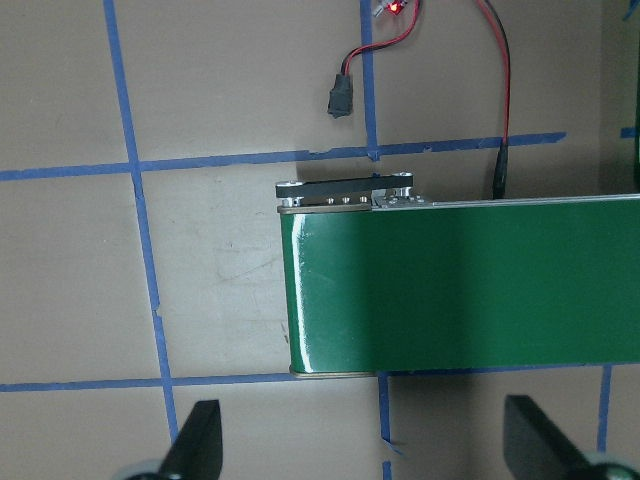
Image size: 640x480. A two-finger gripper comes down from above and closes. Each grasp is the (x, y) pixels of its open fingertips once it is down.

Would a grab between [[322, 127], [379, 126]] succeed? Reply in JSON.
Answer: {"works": false, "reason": "misses"}

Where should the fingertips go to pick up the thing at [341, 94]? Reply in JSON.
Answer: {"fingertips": [[318, 94], [364, 97]]}

